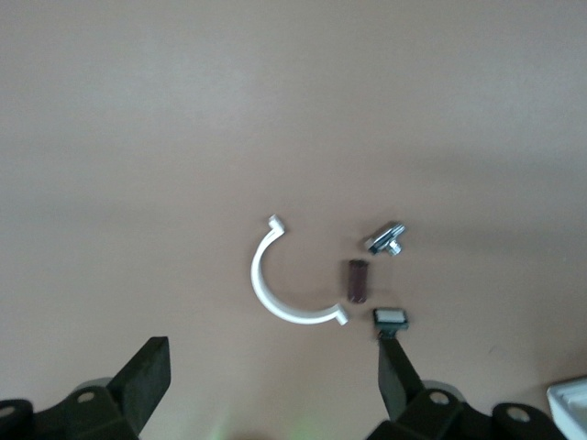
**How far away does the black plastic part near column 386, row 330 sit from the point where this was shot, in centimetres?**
Approx. 54.7 centimetres.

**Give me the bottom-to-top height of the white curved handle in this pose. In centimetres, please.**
Approx. 2.0 centimetres.

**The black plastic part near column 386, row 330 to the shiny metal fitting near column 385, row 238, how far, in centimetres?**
Approx. 14.8 centimetres.

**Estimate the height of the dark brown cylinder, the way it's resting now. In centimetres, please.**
Approx. 2.4 centimetres.

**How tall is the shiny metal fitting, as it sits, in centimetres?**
Approx. 1.9 centimetres.

